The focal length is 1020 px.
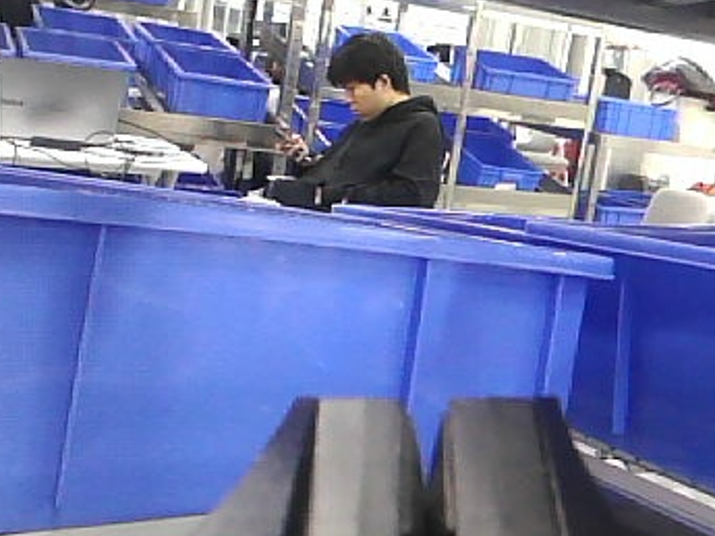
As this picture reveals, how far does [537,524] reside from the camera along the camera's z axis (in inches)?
3.61

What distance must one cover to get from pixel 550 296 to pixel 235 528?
619mm

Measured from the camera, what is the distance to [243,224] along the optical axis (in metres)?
0.563

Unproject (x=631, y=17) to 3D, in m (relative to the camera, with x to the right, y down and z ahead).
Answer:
(0.392, -0.359, 1.424)

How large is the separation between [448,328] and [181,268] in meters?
0.188

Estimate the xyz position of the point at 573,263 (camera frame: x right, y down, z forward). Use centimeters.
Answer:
(14.6, -0.3, 69.1)

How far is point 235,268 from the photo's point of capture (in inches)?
22.43

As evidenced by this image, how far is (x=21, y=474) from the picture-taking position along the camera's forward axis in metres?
0.530

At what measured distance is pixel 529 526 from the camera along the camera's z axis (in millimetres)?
92

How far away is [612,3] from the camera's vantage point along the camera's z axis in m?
1.391

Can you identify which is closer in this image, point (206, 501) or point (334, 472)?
point (334, 472)

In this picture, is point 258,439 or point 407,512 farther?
point 258,439

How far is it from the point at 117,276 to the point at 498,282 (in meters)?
0.255

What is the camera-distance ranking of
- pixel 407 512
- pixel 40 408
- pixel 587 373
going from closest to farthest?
pixel 407 512, pixel 40 408, pixel 587 373

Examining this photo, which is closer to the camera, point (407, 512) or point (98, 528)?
point (407, 512)

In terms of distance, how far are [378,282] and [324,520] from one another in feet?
1.725

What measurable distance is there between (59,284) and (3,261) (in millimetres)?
29

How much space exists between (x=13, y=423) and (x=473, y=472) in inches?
18.29

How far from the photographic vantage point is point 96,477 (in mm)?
550

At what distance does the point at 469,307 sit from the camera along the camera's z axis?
66.5 cm

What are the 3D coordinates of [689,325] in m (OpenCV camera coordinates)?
(0.249, 0.044, 0.765)

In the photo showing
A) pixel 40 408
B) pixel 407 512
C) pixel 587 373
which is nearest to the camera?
pixel 407 512

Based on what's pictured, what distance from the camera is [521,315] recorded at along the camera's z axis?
0.689 m
